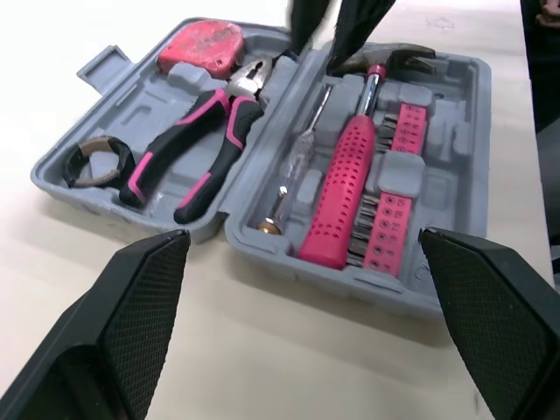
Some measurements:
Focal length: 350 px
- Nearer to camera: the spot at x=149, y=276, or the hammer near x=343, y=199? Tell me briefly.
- Should be the spot at x=149, y=276.
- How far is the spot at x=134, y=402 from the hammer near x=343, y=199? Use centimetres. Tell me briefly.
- Roughly 12.6 cm in a straight line.
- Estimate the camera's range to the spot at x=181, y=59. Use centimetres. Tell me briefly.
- Somewhere near 24.7 cm.
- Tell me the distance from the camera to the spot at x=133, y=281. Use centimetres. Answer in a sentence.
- It's 6.6 cm away.
